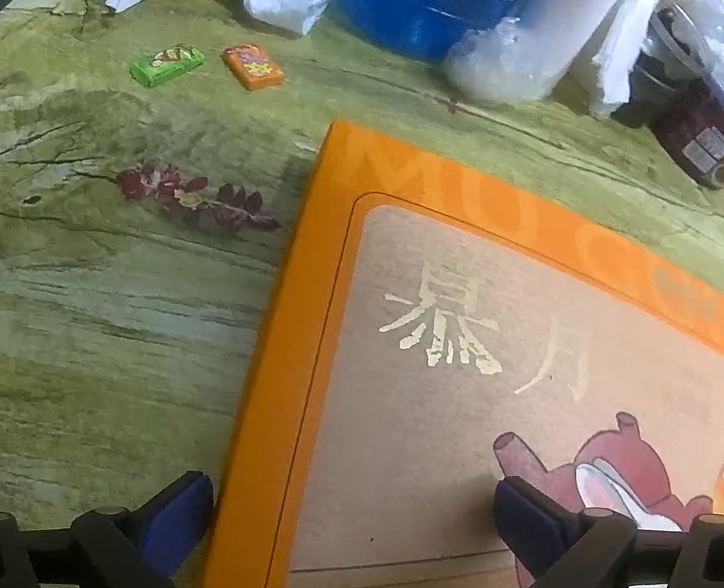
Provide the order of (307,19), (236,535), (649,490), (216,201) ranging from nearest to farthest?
(236,535)
(649,490)
(216,201)
(307,19)

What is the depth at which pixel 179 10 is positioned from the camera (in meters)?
0.283

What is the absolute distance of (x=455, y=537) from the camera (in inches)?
5.42

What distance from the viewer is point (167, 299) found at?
0.191 meters

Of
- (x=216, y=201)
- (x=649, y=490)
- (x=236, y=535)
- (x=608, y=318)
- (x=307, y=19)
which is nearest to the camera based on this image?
(x=236, y=535)

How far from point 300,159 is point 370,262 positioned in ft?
0.304

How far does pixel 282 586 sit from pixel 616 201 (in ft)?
0.978

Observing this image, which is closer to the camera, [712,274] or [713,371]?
[713,371]

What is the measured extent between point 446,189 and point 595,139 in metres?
0.201

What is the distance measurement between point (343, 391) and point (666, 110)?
0.369 meters

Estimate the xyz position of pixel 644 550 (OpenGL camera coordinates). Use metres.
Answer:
(0.053, -0.046, -0.078)

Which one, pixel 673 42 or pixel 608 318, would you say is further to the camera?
pixel 673 42

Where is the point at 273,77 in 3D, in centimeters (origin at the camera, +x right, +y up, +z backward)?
(-4.6, 11.6, -26.2)

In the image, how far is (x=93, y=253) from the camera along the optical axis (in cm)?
19.1

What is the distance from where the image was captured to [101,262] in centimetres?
19.1

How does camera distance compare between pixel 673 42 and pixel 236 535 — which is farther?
pixel 673 42

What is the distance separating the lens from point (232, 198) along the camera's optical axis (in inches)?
8.78

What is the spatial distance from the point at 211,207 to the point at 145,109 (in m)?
0.072

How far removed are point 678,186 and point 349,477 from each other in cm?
35.8

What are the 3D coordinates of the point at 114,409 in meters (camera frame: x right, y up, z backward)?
(-0.086, -0.038, -0.165)

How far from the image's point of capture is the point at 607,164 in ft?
1.077

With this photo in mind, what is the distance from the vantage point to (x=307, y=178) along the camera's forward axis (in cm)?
24.0

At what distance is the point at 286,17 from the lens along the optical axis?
0.278 metres
